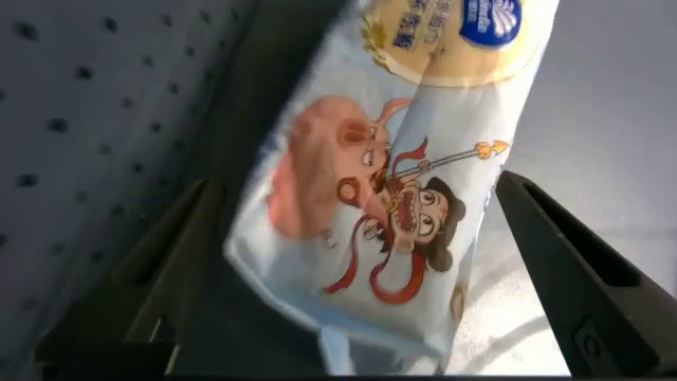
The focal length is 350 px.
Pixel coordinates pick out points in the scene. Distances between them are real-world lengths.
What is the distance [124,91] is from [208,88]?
60 millimetres

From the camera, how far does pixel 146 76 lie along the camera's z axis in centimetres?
17.1

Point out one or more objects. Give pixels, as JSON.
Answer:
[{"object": "pack", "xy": [369, 212]}]

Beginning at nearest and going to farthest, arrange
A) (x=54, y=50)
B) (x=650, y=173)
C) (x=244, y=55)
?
(x=54, y=50)
(x=650, y=173)
(x=244, y=55)

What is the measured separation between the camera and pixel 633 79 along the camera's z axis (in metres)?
0.189

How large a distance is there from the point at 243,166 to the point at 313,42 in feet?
0.318

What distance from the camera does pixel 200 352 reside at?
0.193m

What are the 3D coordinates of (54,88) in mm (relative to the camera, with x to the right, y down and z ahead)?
(-108, -42, 134)

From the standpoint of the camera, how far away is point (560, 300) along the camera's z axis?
0.094 metres

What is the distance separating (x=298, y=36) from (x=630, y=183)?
0.696 ft

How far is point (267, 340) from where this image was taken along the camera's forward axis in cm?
19.5

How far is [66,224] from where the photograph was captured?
155mm

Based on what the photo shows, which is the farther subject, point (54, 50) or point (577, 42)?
point (577, 42)

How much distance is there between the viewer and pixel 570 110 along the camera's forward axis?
0.626ft

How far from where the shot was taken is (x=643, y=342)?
0.069 meters

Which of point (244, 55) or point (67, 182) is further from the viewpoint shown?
point (244, 55)

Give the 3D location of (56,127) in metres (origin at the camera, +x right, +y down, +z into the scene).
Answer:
(-0.111, -0.027, 0.139)
